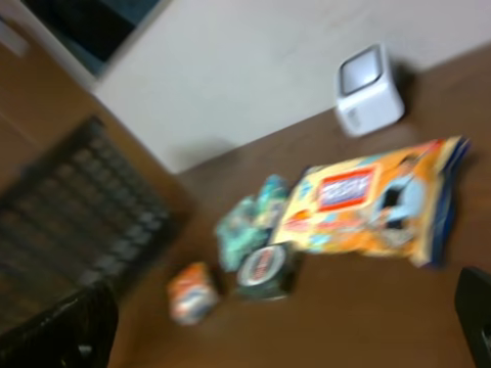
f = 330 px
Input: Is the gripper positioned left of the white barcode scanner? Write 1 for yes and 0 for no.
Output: 1
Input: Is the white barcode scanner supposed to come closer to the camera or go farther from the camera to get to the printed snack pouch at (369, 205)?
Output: Closer
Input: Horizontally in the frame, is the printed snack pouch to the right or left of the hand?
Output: Right
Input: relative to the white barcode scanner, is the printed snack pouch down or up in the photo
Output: Down
